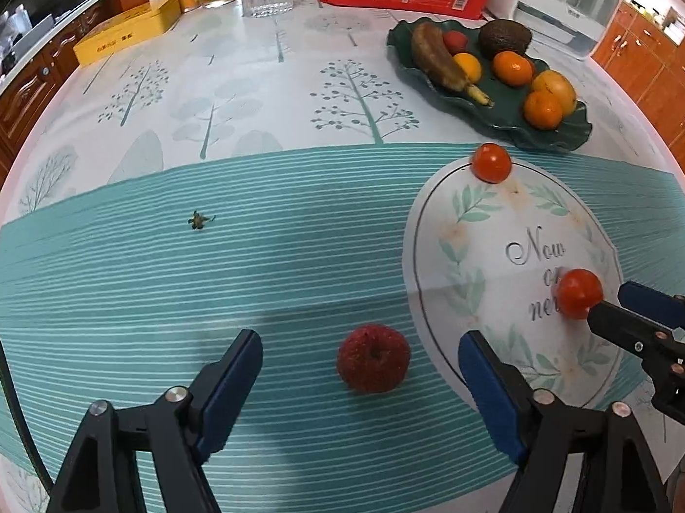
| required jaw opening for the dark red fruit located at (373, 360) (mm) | 31 |
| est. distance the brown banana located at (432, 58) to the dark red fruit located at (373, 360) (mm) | 245 |
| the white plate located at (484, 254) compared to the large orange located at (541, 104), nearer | white plate |
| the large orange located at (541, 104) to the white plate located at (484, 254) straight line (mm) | 170 |
